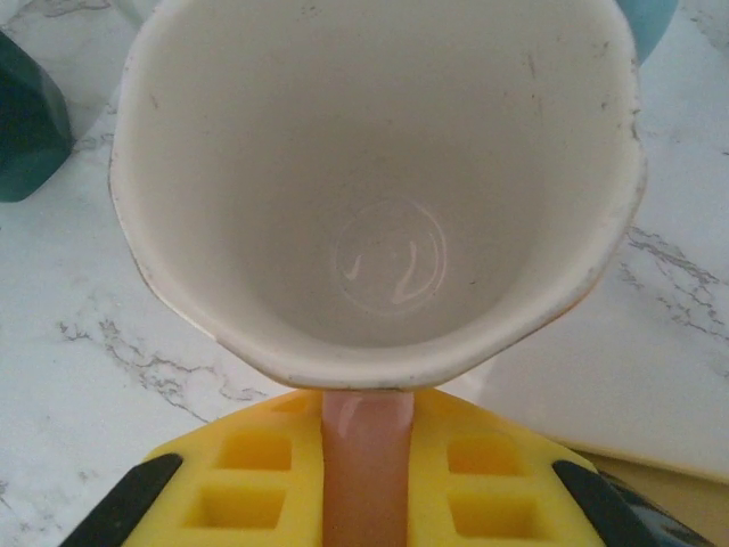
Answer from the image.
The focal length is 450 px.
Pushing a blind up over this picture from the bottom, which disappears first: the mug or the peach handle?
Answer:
The peach handle
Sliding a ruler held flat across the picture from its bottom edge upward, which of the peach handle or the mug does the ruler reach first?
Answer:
The peach handle
